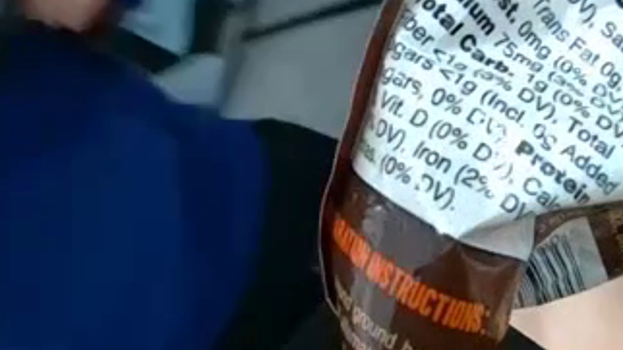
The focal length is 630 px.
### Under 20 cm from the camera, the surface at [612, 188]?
yep

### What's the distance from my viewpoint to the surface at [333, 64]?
around 210.0 cm

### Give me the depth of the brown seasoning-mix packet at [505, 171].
around 6.8 cm

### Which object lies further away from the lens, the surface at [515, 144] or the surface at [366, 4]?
the surface at [366, 4]

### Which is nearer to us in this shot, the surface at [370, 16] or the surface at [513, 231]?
the surface at [513, 231]

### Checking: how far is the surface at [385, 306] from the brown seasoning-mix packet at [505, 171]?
around 2.0 cm

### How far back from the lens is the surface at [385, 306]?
around 7.1 cm

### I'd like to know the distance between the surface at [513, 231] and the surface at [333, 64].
around 206.3 cm

